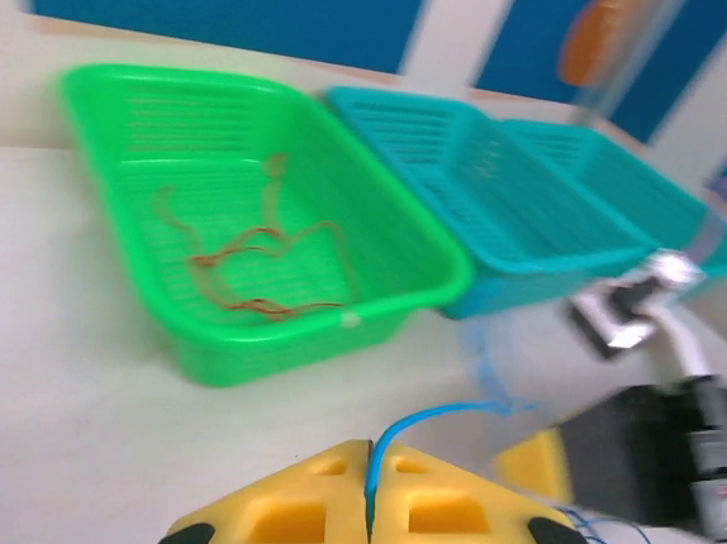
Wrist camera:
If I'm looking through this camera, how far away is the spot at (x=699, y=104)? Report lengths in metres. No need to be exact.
~0.74 m.
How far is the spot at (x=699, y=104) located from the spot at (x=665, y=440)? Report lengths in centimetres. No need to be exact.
~70 cm.
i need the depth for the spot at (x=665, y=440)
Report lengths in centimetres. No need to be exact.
~23 cm.
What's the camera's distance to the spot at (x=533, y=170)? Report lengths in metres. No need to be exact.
~0.65 m.
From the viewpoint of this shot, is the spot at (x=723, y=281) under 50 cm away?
Nope.
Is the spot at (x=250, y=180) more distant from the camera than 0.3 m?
Yep.
